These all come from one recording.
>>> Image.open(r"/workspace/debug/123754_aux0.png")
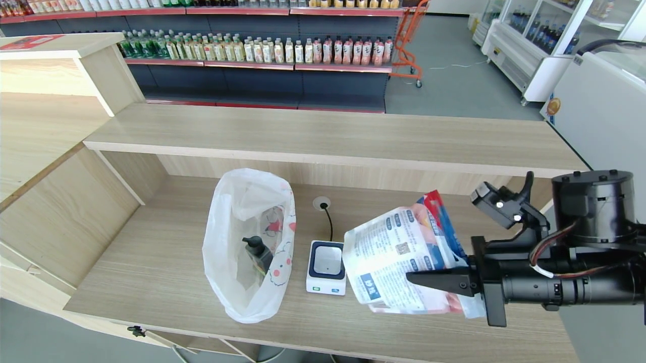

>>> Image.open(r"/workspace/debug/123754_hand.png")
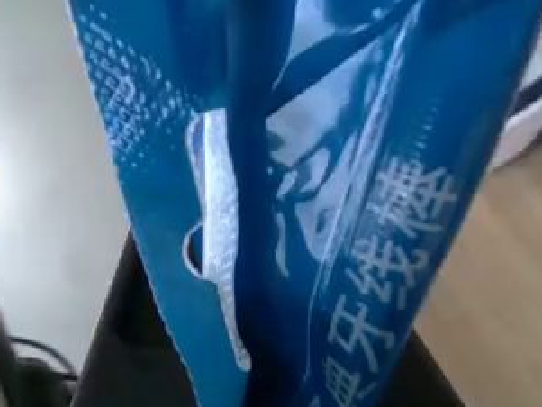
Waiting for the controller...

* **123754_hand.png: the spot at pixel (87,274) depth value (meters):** 1.422
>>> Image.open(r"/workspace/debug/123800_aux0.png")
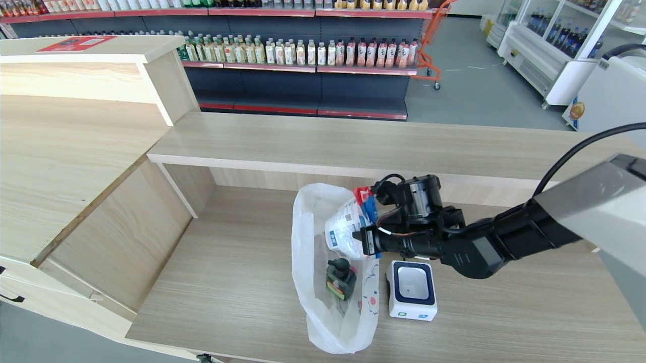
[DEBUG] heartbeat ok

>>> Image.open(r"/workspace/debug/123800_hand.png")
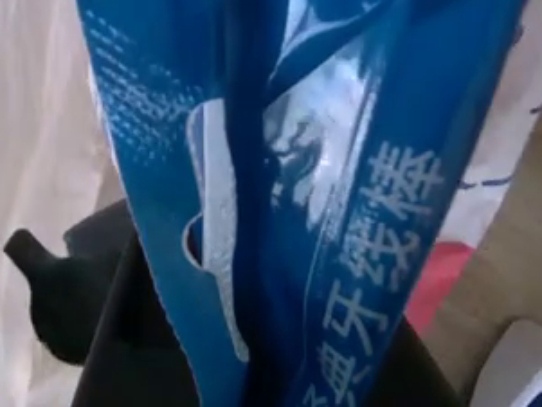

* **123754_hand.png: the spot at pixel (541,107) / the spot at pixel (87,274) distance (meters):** 1.235
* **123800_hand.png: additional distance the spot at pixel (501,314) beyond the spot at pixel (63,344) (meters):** 0.102
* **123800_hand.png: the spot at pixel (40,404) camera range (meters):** 0.239
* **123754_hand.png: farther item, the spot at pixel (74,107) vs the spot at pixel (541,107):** spot at pixel (74,107)
